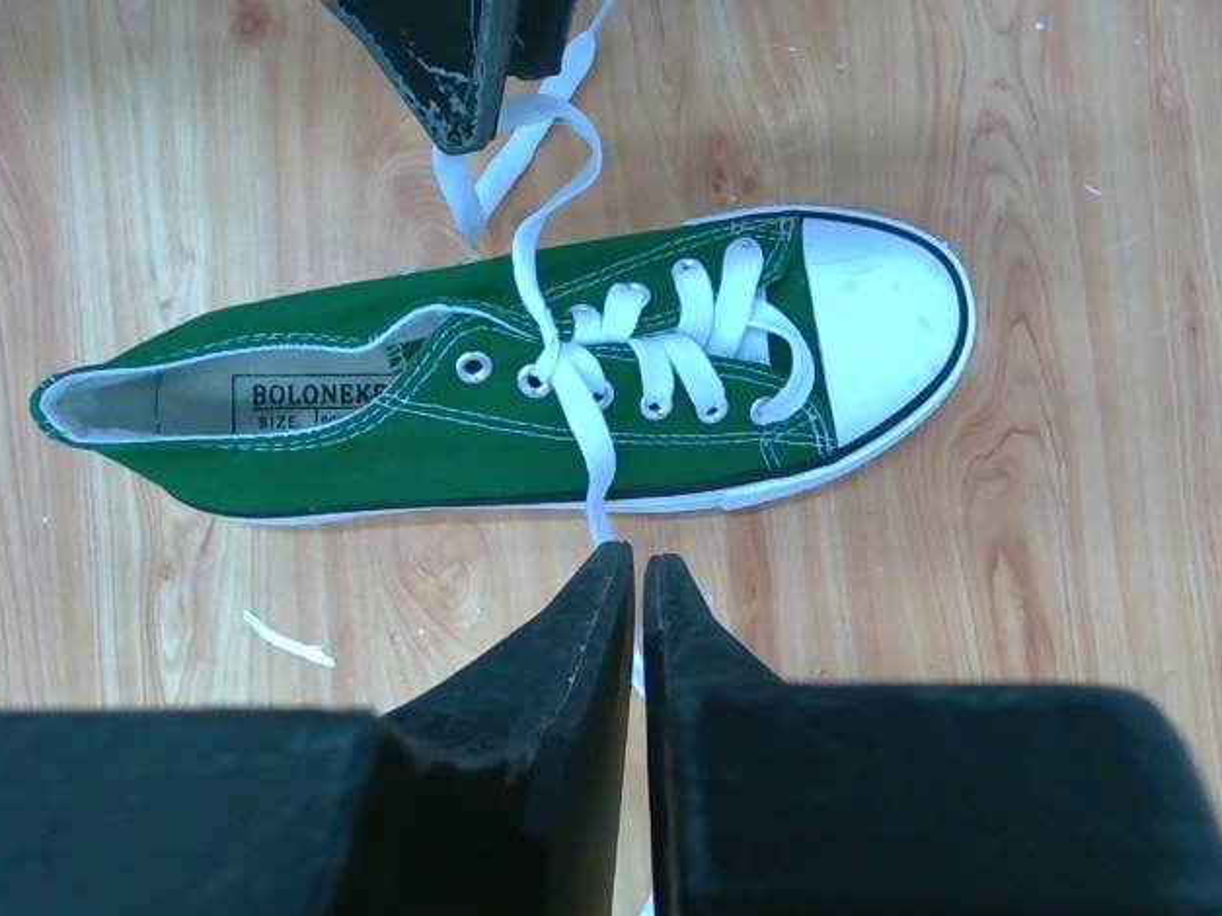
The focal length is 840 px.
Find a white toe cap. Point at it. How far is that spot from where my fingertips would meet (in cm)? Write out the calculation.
Where the fingertips would meet: at (638, 564), depth: about 14.9 cm
White toe cap: at (883, 283), depth: about 25.0 cm
Ahead = object depth - fingertip depth = 25.0 - 14.9 = 10.1 cm
Right of the fingertips: about 6.9 cm
Down from the fingertips: about -7.2 cm
Distance = sqrt(ahead^2 + right^2 + down^2) = sqrt(10.1^2 + 6.9^2 + (-7.2)^2) = 14.2 cm
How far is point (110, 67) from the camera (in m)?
0.276
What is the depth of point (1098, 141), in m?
0.309
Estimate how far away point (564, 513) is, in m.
0.284
